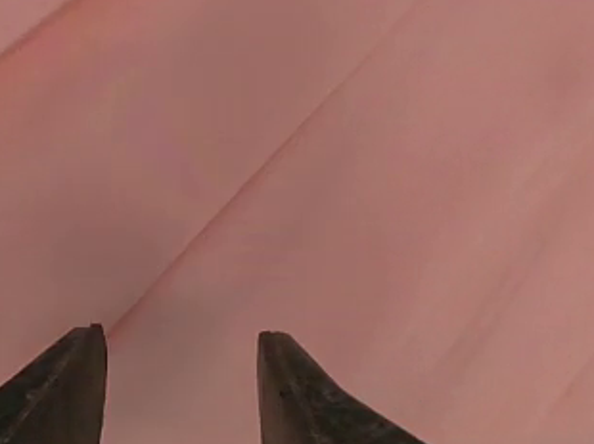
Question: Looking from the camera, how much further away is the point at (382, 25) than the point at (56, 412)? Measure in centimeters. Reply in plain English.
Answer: The distance from the camera to the point at (382, 25) exceeds that to the point at (56, 412) by 9.8 cm.

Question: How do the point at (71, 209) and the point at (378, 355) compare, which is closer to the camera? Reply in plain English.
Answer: Weighing the point at (71, 209) against the point at (378, 355) for camera distance, the nearer is the point at (71, 209).

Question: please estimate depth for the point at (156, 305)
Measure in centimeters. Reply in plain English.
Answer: Looking through the camera, the point at (156, 305) is about 20.1 cm away.

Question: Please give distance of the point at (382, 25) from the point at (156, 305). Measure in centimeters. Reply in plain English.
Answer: Straight-line distance, the point at (382, 25) to the point at (156, 305): 9.4 cm.

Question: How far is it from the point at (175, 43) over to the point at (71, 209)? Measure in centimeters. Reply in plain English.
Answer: The distance separating the point at (175, 43) and the point at (71, 209) is roughly 5.0 cm.

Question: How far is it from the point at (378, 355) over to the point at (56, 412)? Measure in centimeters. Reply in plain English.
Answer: Measured in 3D, the distance from the point at (378, 355) to the point at (56, 412) is 14.5 cm.

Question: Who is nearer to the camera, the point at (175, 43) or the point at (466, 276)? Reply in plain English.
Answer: Of the point at (466, 276) and the point at (175, 43), the one nearer the lens is the point at (175, 43).

